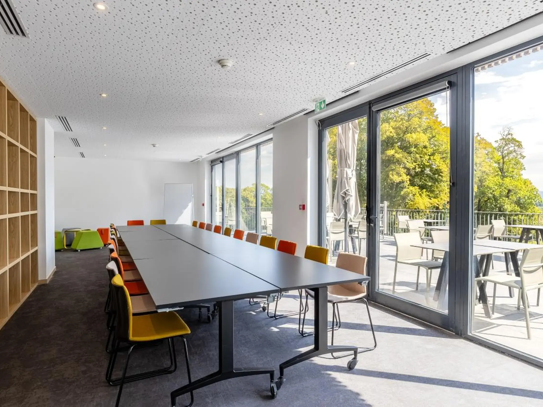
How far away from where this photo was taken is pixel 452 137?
3736mm

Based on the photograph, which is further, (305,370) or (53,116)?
(53,116)

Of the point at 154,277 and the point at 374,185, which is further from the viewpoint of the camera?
the point at 374,185

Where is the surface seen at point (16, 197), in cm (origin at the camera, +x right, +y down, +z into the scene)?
(-339, -8, 449)

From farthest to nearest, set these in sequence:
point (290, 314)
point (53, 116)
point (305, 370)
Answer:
point (53, 116), point (290, 314), point (305, 370)

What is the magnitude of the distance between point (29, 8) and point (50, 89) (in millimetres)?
2176

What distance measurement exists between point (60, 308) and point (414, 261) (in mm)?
4609

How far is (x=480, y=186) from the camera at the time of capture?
3.54m

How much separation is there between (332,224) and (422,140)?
6.78 ft

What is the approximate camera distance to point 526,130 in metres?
3.23

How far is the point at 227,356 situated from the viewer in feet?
8.03

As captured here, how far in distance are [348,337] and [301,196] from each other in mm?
3056

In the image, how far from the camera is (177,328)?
2.47 metres

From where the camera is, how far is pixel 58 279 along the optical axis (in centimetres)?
609

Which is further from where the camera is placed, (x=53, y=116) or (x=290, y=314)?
(x=53, y=116)

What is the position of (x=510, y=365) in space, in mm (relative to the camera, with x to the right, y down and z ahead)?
(2034, 1381, 2983)

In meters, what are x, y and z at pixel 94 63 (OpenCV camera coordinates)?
(-1.83, -1.45, 3.51)

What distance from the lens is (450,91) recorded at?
3799 mm

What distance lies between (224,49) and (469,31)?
2130 millimetres

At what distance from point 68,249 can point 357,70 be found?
30.9 ft

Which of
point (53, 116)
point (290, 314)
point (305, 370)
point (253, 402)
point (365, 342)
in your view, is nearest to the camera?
point (253, 402)

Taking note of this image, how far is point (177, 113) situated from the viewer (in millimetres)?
5650

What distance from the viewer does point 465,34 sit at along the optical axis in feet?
9.81
